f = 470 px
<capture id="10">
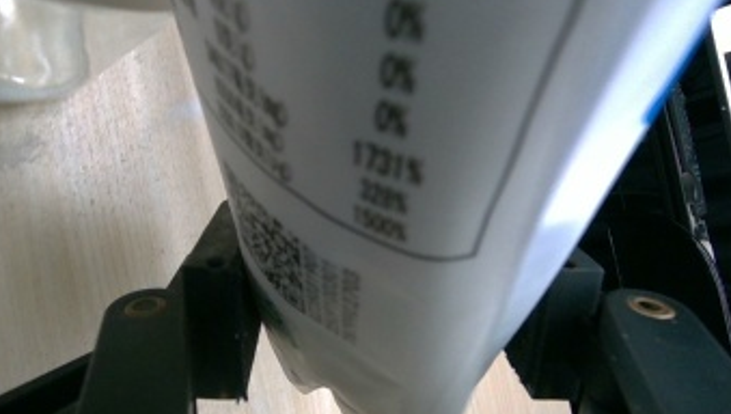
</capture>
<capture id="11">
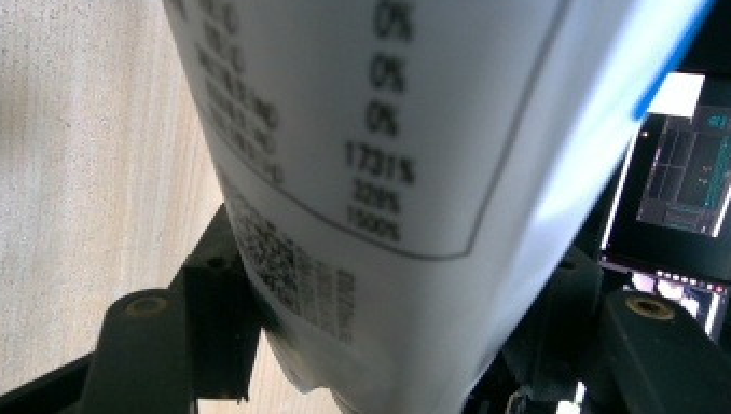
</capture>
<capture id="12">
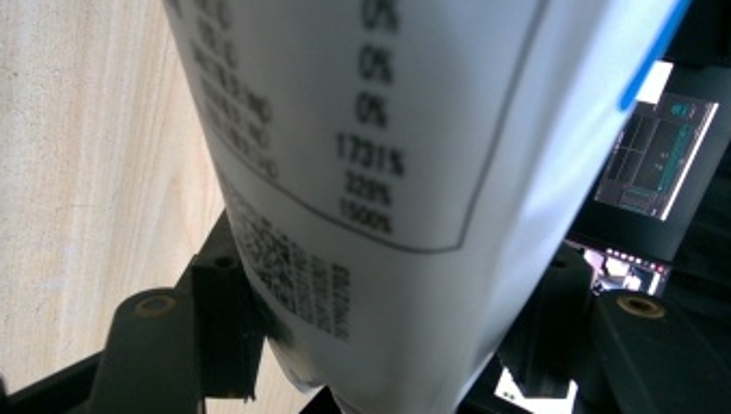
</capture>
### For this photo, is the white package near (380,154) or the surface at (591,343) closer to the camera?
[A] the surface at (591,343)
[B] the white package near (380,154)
B

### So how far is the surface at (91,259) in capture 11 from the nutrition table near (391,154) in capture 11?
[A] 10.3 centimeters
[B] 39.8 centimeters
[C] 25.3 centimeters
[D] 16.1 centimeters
D

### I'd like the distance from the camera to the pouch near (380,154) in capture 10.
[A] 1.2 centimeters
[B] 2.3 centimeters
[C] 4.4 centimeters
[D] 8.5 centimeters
C

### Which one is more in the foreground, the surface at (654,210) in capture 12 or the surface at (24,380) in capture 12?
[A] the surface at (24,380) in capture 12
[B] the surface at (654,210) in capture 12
A

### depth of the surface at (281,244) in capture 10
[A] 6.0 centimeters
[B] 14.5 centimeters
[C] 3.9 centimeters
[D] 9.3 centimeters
A

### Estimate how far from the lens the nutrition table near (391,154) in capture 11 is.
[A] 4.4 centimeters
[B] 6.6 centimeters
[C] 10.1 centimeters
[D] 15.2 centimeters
A

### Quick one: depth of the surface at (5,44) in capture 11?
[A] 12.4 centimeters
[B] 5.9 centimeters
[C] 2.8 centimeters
A

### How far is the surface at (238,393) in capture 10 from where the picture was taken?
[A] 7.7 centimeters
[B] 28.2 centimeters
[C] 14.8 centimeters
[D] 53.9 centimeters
A

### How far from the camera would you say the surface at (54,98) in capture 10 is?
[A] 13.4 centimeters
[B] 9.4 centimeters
A

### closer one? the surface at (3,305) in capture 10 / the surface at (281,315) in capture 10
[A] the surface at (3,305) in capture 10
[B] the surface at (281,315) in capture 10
B

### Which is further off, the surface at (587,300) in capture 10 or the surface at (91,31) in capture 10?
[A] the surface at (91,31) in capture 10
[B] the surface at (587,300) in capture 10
A

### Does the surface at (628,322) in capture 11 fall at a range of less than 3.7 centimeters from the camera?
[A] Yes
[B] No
B

